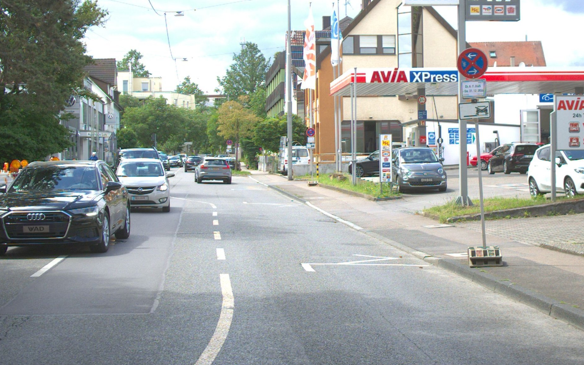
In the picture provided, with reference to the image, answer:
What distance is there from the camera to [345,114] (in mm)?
62457

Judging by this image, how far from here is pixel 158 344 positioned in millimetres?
8598

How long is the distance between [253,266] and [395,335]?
18.9 ft

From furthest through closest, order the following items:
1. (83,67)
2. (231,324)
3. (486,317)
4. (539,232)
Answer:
1. (83,67)
2. (539,232)
3. (486,317)
4. (231,324)

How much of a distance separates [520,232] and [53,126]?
3616cm

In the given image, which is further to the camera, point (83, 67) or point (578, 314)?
point (83, 67)

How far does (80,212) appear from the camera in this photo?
16.6m

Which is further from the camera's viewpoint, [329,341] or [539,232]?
[539,232]

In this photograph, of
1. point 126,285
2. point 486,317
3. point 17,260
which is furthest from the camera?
point 17,260

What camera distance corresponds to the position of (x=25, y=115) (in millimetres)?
51673

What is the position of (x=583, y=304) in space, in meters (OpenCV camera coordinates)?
(2.90, 1.21, 10.78)

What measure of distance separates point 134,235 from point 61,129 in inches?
1392

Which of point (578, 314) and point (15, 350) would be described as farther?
point (578, 314)

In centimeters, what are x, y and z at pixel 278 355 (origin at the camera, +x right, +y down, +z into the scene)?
(-10, 131, 825)

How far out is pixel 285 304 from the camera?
36.7 ft

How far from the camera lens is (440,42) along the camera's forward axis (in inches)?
2935

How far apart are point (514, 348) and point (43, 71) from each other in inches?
1455

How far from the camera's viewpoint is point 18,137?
5103 centimetres

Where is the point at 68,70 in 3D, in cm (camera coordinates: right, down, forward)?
(-1073, -534, 5176)

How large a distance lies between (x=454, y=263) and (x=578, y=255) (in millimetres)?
2054

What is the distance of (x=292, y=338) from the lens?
9.01m

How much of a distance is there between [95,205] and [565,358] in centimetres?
978

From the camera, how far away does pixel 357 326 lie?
9.85m
